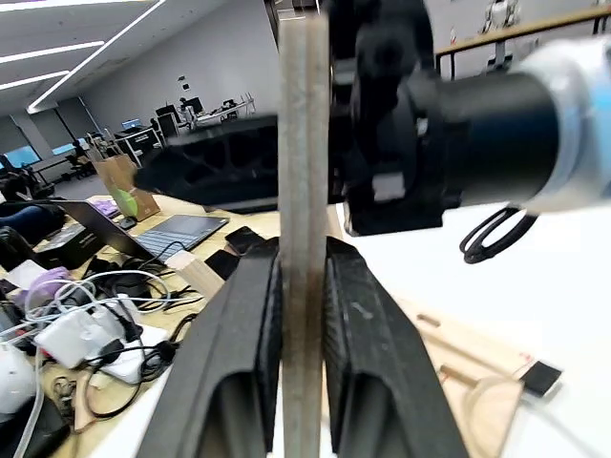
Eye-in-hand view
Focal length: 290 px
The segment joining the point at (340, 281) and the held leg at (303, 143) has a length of 3.7 centimeters.
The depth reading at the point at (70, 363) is 50.6 centimeters.
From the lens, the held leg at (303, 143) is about 7.6 centimeters away.
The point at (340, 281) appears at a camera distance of 6.8 centimeters.
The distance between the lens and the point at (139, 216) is 125.6 centimeters.
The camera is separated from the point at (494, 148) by 11.8 centimeters.
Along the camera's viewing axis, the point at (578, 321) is 33.8 centimeters out.
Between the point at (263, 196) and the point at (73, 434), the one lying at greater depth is the point at (73, 434).
